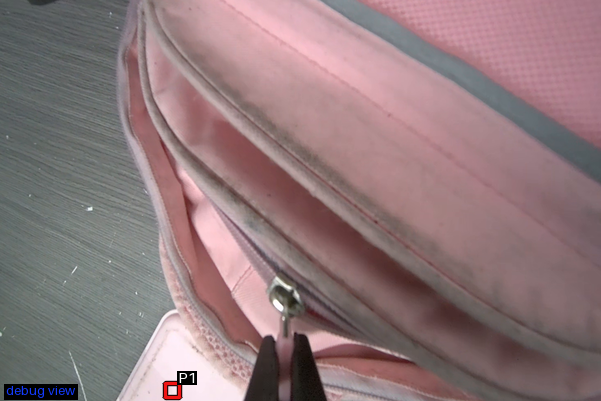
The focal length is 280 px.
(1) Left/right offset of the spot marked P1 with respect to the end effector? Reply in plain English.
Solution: Laterally, the spot marked P1 lies away from the gripper tips by 3.2 inches to the left.
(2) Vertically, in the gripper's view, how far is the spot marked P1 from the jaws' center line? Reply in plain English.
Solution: From the hand camera's perspective, the spot marked P1 is offset from the gripper centerline by 4.8 inches down.
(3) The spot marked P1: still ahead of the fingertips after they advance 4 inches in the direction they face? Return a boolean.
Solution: false
